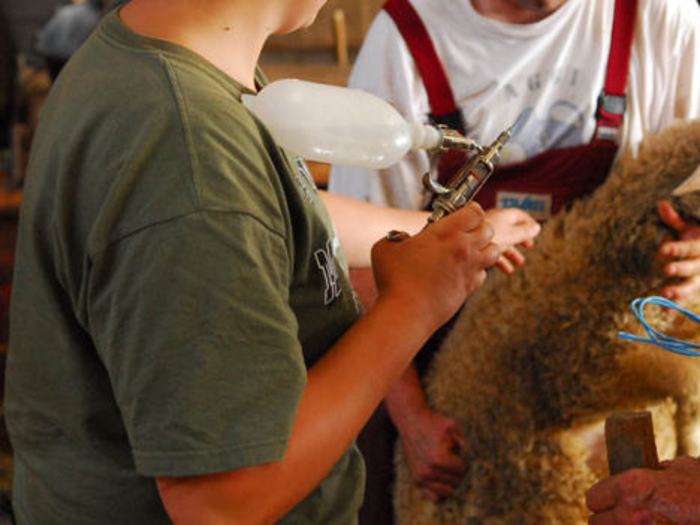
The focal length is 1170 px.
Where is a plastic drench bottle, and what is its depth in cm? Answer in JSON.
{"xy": [337, 124], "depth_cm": 116.7}
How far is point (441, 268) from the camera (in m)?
1.24
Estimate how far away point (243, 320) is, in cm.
108.6
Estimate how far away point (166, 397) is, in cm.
107.2
